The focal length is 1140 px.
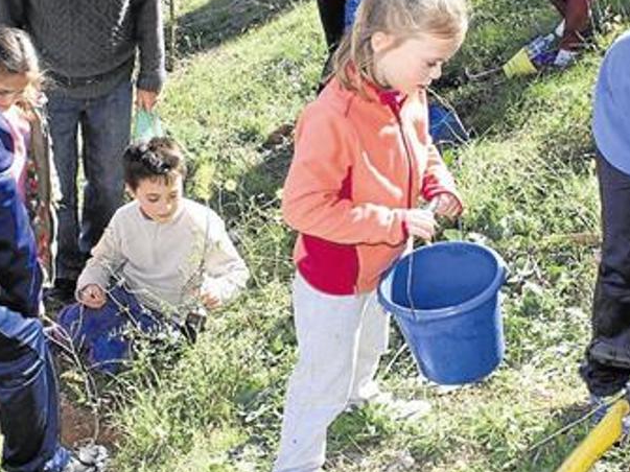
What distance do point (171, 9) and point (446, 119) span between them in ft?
10.6

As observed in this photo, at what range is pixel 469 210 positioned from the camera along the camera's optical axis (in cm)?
460

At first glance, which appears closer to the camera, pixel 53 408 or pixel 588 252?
pixel 53 408

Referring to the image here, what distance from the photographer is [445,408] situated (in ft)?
11.9

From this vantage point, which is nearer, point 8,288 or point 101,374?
point 8,288

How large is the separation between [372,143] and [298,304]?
51 centimetres

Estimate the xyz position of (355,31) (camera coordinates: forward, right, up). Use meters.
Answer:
(2.77, 0.10, 0.50)

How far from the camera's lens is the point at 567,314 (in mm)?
3904

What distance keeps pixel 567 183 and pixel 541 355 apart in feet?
3.36

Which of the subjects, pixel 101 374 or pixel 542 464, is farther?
pixel 101 374

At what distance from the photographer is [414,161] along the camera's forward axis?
9.85 ft

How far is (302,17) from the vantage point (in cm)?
871

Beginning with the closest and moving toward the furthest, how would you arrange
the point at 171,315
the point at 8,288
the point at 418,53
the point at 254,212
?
the point at 418,53 < the point at 8,288 < the point at 171,315 < the point at 254,212

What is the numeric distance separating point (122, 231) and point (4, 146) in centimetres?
116

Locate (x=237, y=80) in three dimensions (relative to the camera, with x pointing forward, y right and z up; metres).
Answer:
(7.48, -0.50, 1.01)

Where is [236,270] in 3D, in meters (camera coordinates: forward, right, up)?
(4.13, -0.28, -0.13)

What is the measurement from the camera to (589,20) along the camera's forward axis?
227 inches

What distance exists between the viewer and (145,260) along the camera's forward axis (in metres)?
4.20

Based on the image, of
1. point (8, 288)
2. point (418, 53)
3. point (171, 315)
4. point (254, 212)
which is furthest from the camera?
point (254, 212)

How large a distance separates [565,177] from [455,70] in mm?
1707

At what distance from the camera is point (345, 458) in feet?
11.5

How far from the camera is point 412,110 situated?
119 inches

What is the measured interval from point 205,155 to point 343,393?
320 cm
